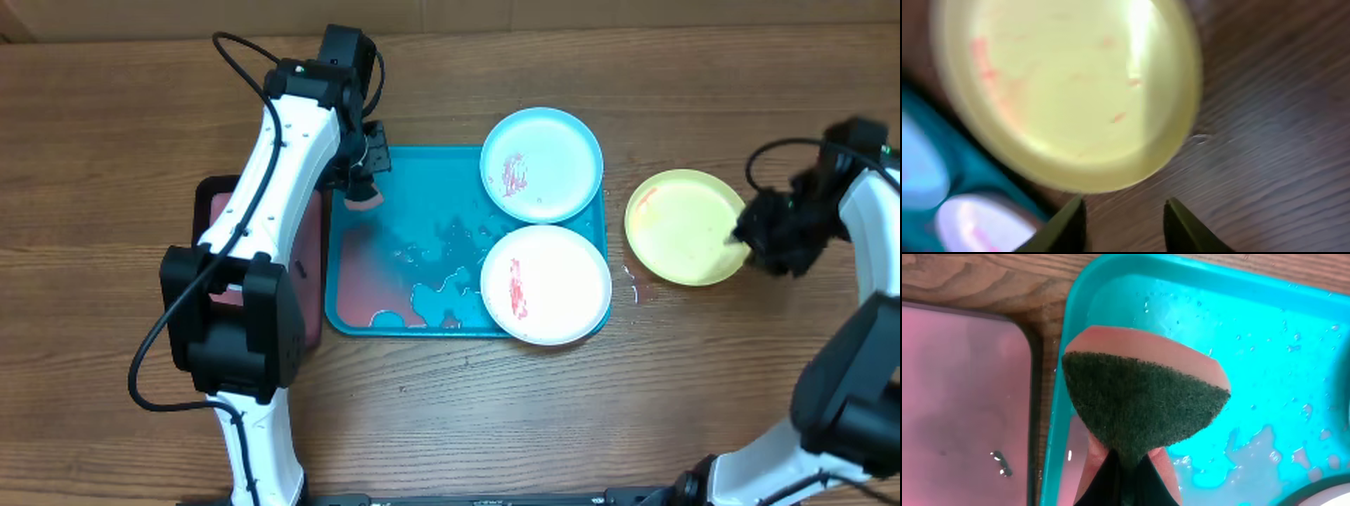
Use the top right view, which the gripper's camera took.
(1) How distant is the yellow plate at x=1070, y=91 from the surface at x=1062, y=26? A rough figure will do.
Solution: 5 centimetres
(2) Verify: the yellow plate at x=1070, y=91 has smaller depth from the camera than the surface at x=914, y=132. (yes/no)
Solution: yes
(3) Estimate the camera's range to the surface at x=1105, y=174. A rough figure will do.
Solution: 20 centimetres
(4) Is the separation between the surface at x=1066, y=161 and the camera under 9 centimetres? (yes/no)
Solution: no
